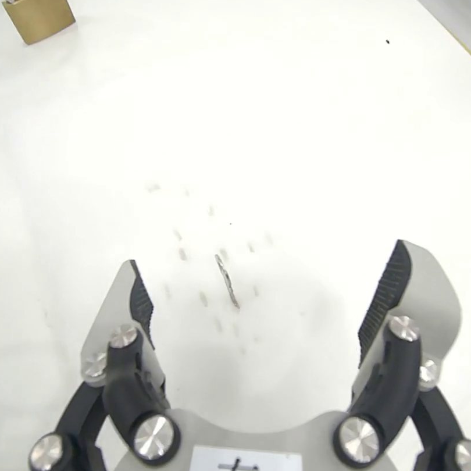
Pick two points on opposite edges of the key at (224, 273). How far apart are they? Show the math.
Actual size ≈ 3.6 cm
Edges: (217, 254), (238, 308)
Size in pixels = √((238 - 217)² + (308 - 254)²) = 58 px
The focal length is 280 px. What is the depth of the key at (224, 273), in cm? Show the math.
Distance from the camera = focal length · actual size / size in pixels = 280 · 3.6 / 58 = 17.4 cm
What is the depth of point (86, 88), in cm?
20.7
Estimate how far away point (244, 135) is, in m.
0.206
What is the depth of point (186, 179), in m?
0.190
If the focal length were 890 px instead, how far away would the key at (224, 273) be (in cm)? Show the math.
Distance from the camera = focal length · actual size / size in pixels = 890 · 3.6 / 58 = 55.2 cm
